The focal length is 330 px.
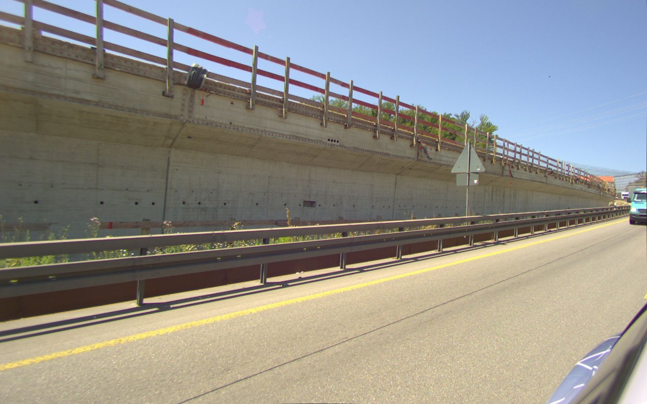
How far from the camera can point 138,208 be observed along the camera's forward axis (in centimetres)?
861

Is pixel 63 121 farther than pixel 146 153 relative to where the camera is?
No

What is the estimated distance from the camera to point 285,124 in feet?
33.4

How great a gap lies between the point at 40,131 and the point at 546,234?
1730 centimetres

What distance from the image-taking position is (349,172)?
532 inches

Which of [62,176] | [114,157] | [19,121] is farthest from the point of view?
[114,157]

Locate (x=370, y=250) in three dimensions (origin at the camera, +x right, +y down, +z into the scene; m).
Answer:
(1.37, 1.34, 8.92)

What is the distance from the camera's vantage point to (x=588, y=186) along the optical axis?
39.8 m

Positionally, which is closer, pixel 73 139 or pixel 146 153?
pixel 73 139

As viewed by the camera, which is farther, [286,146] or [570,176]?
[570,176]

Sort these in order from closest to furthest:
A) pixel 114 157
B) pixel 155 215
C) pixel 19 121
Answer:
pixel 19 121 → pixel 114 157 → pixel 155 215

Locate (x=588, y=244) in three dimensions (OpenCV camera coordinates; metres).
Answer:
(8.85, 1.47, 11.01)

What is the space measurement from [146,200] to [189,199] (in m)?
1.11

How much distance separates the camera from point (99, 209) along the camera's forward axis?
26.5 ft

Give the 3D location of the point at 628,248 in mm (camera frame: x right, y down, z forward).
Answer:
(9415, 1480, 10164)

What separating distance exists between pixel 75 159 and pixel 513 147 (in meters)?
23.2

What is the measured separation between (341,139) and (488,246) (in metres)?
5.84

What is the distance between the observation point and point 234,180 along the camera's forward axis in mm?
10309

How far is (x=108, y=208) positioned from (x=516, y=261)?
392 inches

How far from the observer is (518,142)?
22200 millimetres

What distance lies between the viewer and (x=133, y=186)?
8495mm

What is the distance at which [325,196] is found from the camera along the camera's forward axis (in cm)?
1275

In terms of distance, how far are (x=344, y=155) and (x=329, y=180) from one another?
1.16 m
